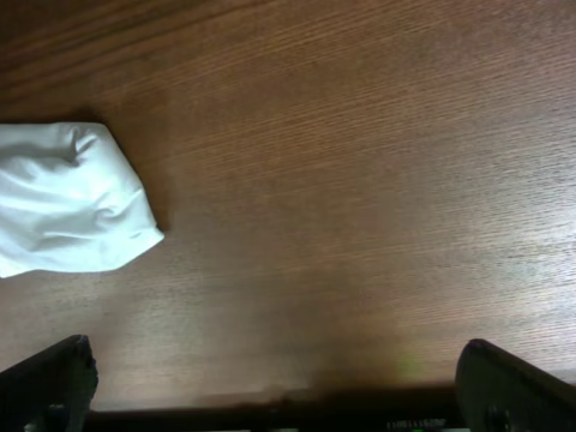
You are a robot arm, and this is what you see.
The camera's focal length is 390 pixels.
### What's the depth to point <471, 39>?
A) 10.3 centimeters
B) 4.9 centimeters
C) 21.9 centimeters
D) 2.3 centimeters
C

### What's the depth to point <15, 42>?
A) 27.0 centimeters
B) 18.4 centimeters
A

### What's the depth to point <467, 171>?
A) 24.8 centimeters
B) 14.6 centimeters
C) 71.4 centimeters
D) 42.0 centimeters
A

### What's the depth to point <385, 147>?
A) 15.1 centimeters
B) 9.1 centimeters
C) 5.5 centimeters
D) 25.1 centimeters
D

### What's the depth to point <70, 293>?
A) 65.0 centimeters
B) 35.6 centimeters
B

